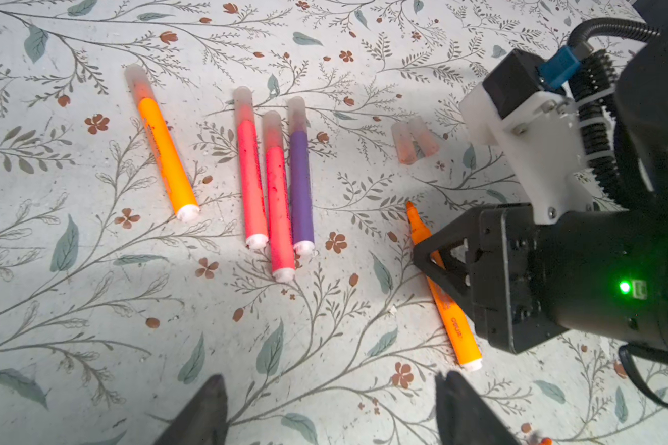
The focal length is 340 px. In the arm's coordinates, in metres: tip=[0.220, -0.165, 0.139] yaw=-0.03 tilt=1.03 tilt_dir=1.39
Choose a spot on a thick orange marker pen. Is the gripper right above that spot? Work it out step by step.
Thick orange marker pen: pixel (462, 331)
Where the gripper would land: (277, 408)
Offset right in the picture ≈ 0.125 m
Offset up in the picture ≈ 0.045 m
Picture right, in the arm's axes = (cos(yaw), sin(yaw)) = (cos(-0.03), sin(-0.03)) = (1.000, -0.030)
Picture up, in the arm's axes = (-sin(yaw), cos(yaw)) = (0.030, 1.000)
Move = offset right · picture right + offset up · picture up = 0.125 · (1.000, -0.030) + 0.045 · (0.030, 1.000) = (0.126, 0.041) m
New position = tip + move = (0.220, -0.165) + (0.126, 0.041) = (0.346, -0.124) m
Length of the move = √(0.126² + 0.041²) = 0.133 m
Lined up (within 0.02 m)? 0.133 ≥ 0.02, so no
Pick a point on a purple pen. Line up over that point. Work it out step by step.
Purple pen: pixel (300, 196)
Where the gripper would land: (277, 408)
Offset right in the picture ≈ 0.005 m
Offset up in the picture ≈ 0.128 m
Picture right, in the arm's axes = (cos(yaw), sin(yaw)) = (cos(-0.03), sin(-0.03)) = (1.000, -0.030)
Picture up, in the arm's axes = (-sin(yaw), cos(yaw)) = (0.030, 1.000)
Move = offset right · picture right + offset up · picture up = 0.005 · (1.000, -0.030) + 0.128 · (0.030, 1.000) = (0.009, 0.128) m
New position = tip + move = (0.220, -0.165) + (0.009, 0.128) = (0.229, -0.037) m
Length of the move = √(0.009² + 0.128²) = 0.128 m
Lined up to begin with (within 0.02 m)? 0.128 ≥ 0.02, so no
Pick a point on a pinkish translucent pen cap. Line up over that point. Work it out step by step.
Pinkish translucent pen cap: pixel (243, 95)
Where the gripper would land: (277, 408)
Offset right in the picture ≈ -0.049 m
Offset up in the picture ≈ 0.217 m
Picture right, in the arm's axes = (cos(yaw), sin(yaw)) = (cos(-0.03), sin(-0.03)) = (1.000, -0.030)
Picture up, in the arm's axes = (-sin(yaw), cos(yaw)) = (0.030, 1.000)
Move = offset right · picture right + offset up · picture up = -0.049 · (1.000, -0.030) + 0.217 · (0.030, 1.000) = (-0.042, 0.218) m
New position = tip + move = (0.220, -0.165) + (-0.042, 0.218) = (0.178, 0.053) m
Length of the move = √((-0.042)² + 0.218²) = 0.222 m
Lined up to begin with (within 0.02 m)? 0.222 ≥ 0.02, so no
